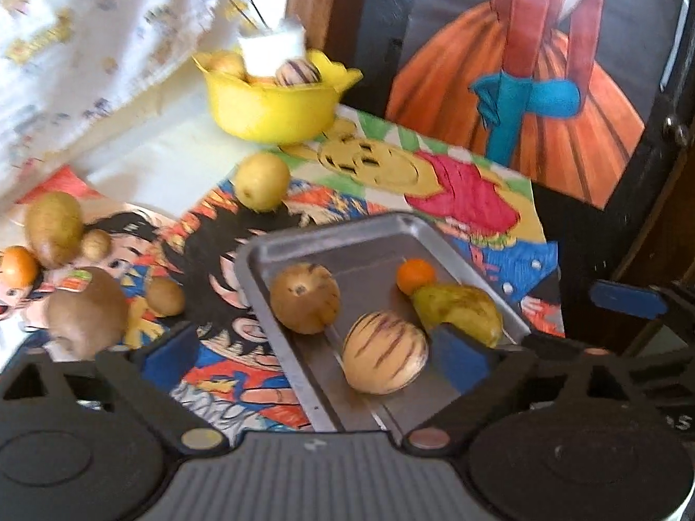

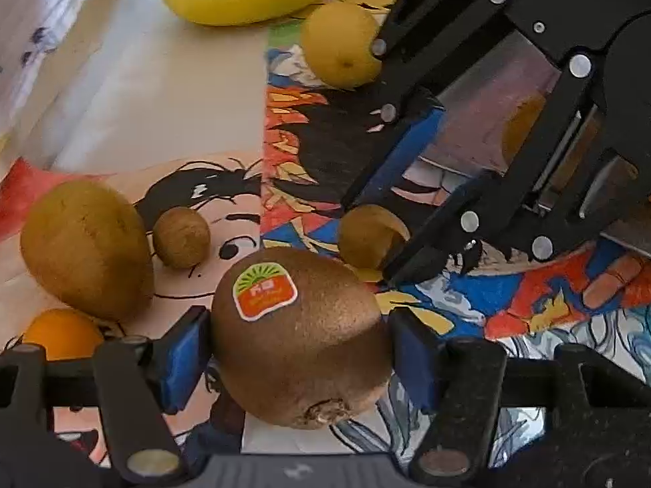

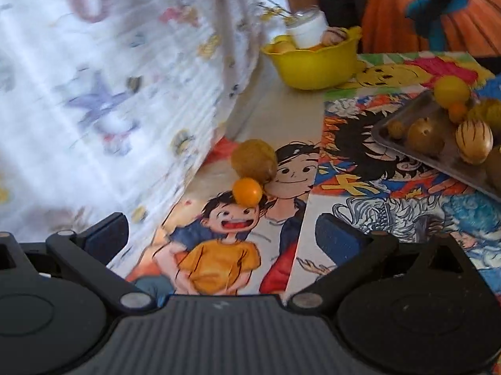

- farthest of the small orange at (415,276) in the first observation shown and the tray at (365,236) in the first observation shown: The tray.
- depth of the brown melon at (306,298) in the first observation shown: 25.2 cm.
